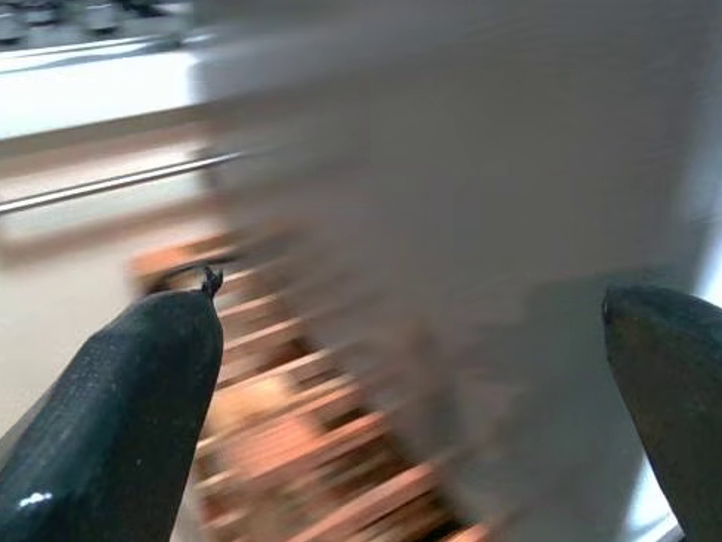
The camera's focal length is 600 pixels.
true distance the spot at pixel (211, 146) to the spot at pixel (250, 474) ... 22.0 centimetres
the spot at pixel (166, 315) distance from viewpoint ... 8.2 centimetres
depth order the spot at pixel (65, 180) vs the spot at pixel (250, 474) - farther ... the spot at pixel (65, 180)
the spot at pixel (685, 451) vs the spot at pixel (211, 146) closest ... the spot at pixel (685, 451)
more remote of the spot at pixel (95, 136) and the spot at pixel (109, 362) ... the spot at pixel (95, 136)
estimated 3D distance, the spot at pixel (685, 451) to the spot at pixel (109, 362) ... 7.3 centimetres
